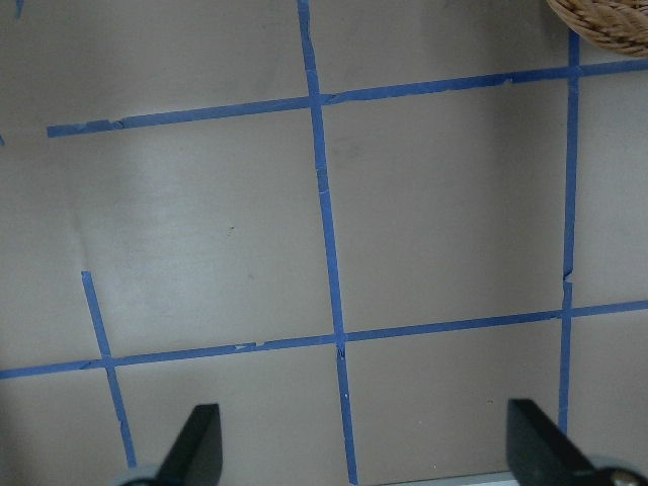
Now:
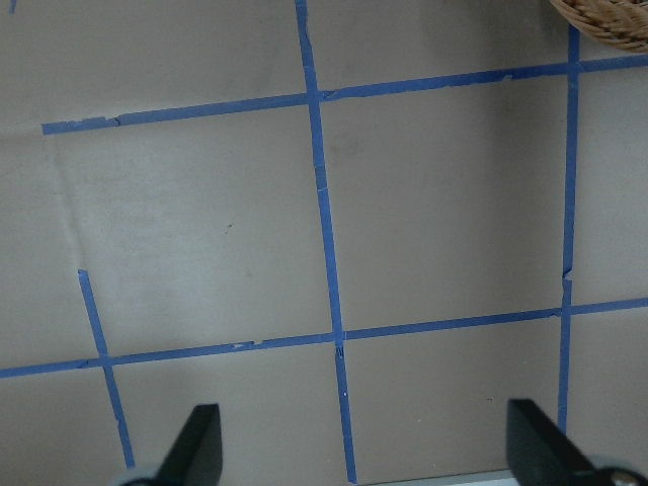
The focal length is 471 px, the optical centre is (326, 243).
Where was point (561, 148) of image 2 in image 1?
[561, 151]
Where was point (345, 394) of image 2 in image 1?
[346, 395]
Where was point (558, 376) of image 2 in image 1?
[558, 378]
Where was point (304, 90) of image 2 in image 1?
[306, 93]
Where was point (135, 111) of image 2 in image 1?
[138, 114]
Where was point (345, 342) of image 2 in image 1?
[346, 344]
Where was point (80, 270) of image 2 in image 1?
[83, 272]
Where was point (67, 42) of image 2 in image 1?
[71, 45]
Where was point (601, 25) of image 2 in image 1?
[601, 30]
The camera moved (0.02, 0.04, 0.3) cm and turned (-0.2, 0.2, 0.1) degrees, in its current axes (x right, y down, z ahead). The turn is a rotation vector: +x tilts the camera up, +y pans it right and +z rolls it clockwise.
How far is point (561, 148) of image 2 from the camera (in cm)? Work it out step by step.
Match in image 1: (561, 151)
Lens distortion: small
Corrected for the turn = (561, 151) rotated by (0.2, -0.2, -0.1) degrees = (559, 149)
Shift in x = 559 - 561 = -2 px, too small to triangulate
Depth by eye ~ 44.0 cm
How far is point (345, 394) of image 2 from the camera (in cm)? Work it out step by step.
Match in image 1: (346, 395)
Lens distortion: small
Corrected for the turn = (346, 395) rotated by (0.2, -0.2, -0.1) degrees = (345, 393)
Shift in y = 393 - 394 = -1 px, too small to triangulate
Depth by eye ~ 50.7 cm
